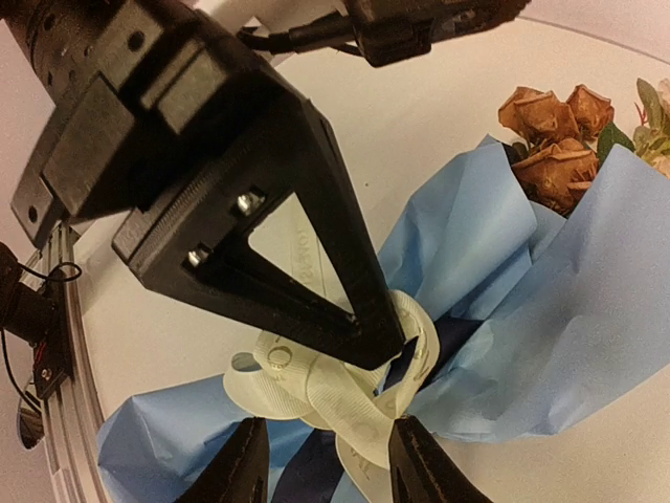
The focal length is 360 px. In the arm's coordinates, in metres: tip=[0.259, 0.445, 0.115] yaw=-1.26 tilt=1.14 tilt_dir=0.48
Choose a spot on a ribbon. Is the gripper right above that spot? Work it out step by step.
Ribbon: at (315, 393)
Where the gripper would land: (361, 442)
Error right in the image ≈ -0.012 m
Error up in the image ≈ 0.016 m
Image right, in the arm's axes = (cos(yaw), sin(yaw)) = (cos(-1.26), sin(-1.26)) = (0.306, -0.952)
Image up, in the arm's axes = (-sin(yaw), cos(yaw)) = (0.952, 0.306)
Move = error right · image right + error up · image up = -0.012 · (0.306, -0.952) + 0.016 · (0.952, 0.306) = (0.012, 0.016) m
New position = tip + move = (0.259, 0.445) + (0.012, 0.016) = (0.271, 0.461) m
Distance to move = √(0.012² + 0.016²) = 0.02000 m
Lined up (within 0.02 m)? 0.02000 ≥ 0.02, so no
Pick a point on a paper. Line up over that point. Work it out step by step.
Paper: at (586, 315)
Where the gripper would land: (361, 442)
Error right in the image ≈ 0.090 m
Error up in the image ≈ 0.031 m
Image right, in the arm's axes = (cos(yaw), sin(yaw)) = (cos(-1.26), sin(-1.26)) = (0.306, -0.952)
Image up, in the arm's axes = (-sin(yaw), cos(yaw)) = (0.952, 0.306)
Move = error right · image right + error up · image up = 0.090 · (0.306, -0.952) + 0.031 · (0.952, 0.306) = (0.057, -0.076) m
New position = tip + move = (0.259, 0.445) + (0.057, -0.076) = (0.316, 0.369) m
Distance to move = √(0.057² + (-0.076)²) = 0.095 m
Lined up before the move (within 0.02 m)? 0.095 ≥ 0.02, so no
